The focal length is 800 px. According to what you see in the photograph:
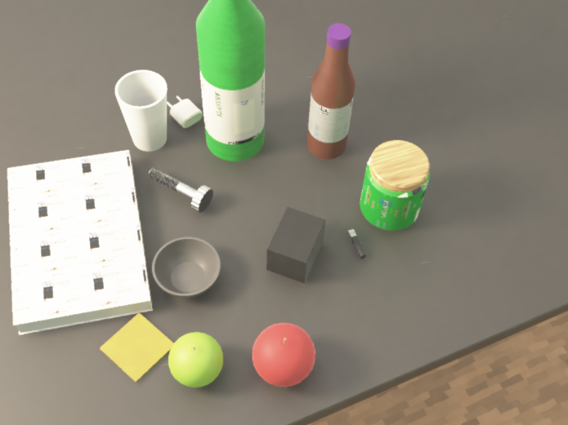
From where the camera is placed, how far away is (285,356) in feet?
3.098

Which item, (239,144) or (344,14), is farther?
(344,14)

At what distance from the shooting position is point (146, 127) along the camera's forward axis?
1141 millimetres

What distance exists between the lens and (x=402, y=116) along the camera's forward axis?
4.094 feet

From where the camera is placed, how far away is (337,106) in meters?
1.097

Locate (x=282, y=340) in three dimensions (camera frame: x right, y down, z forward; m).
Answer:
(-0.002, 0.154, 0.953)

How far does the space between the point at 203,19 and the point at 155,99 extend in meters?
0.210

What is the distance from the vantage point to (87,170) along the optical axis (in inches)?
44.78

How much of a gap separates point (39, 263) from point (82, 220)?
81mm

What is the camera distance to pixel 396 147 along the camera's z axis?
3.526ft

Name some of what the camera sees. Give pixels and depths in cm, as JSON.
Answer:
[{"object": "bottle", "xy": [232, 69], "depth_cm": 102.8}, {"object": "plug", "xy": [357, 244], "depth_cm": 110.1}, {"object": "bowl", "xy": [185, 267], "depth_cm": 108.3}, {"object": "book", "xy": [75, 242], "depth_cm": 107.0}]

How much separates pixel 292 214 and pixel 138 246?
8.28 inches

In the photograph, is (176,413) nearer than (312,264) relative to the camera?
Yes

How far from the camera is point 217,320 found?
1.044 metres

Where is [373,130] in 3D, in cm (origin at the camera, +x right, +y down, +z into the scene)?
(13.9, -12.7, 123.0)

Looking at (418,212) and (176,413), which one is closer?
(176,413)

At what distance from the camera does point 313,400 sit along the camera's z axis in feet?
3.238

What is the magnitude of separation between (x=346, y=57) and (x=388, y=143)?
0.423 feet
